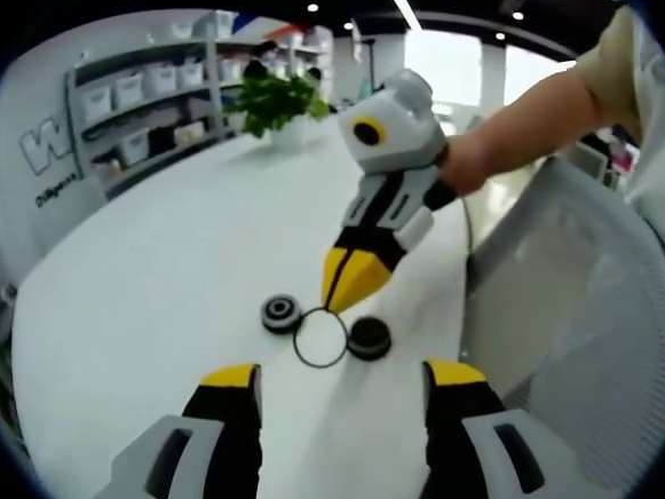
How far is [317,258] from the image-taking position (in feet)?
1.07

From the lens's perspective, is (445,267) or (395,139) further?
(445,267)

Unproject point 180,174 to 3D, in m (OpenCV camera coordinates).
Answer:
(-0.583, -0.287, 0.770)

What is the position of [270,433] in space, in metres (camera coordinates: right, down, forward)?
(-0.051, 0.149, 0.153)

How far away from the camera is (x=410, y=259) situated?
0.31 metres

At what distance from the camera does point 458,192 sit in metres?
0.21

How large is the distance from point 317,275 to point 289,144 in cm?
67.1

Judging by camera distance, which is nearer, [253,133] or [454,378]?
[454,378]

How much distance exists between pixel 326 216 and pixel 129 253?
0.41m

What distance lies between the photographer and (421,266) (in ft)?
0.99

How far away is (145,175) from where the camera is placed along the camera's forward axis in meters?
1.90

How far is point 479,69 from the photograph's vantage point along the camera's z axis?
322.5cm

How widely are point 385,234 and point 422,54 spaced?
5516 mm

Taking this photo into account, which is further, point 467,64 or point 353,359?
point 467,64

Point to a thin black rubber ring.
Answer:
[319,339]

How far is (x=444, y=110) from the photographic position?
403.9 centimetres

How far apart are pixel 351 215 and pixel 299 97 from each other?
0.68 m

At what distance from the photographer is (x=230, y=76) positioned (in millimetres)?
1931
